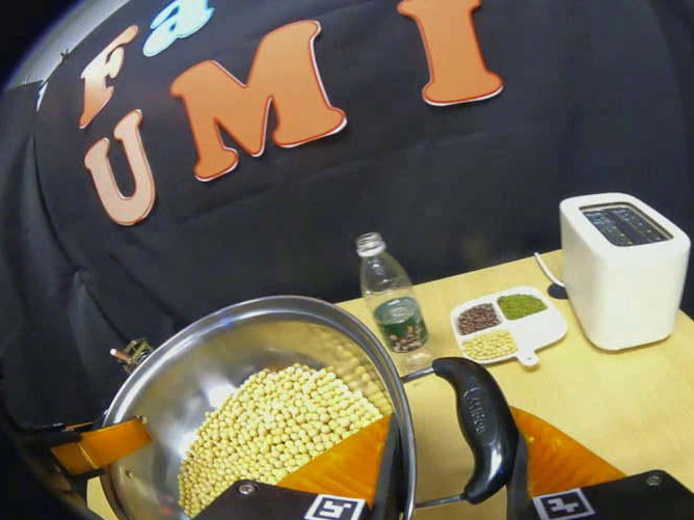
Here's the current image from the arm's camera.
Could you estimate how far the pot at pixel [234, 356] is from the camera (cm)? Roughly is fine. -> About 26 centimeters from the camera.
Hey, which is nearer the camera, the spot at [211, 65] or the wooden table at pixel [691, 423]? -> The wooden table at pixel [691, 423].
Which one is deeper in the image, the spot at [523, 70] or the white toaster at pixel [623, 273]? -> The spot at [523, 70] is the more distant one.
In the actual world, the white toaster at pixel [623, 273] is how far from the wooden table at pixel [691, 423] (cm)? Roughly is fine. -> I'd say 21 centimeters.
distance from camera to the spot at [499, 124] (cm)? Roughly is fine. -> I'd estimate 52 centimeters.
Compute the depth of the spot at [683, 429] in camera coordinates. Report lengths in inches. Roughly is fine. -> Around 6 inches.
